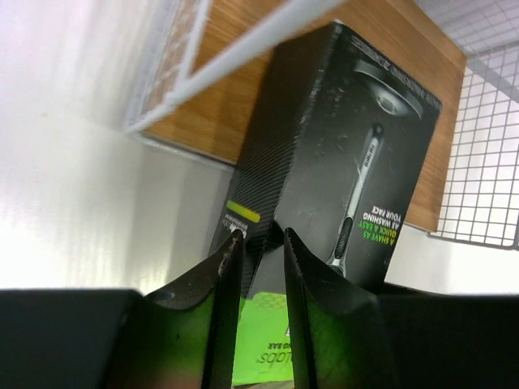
Input: What is the depth gap between the gripper fingertips and the wooden board at (208, 125), along the approach direction only? Use cm.
Output: That'd be 6.5cm.
Input: The wooden board at (208, 125) — left of the gripper or not? True or false?
Output: true
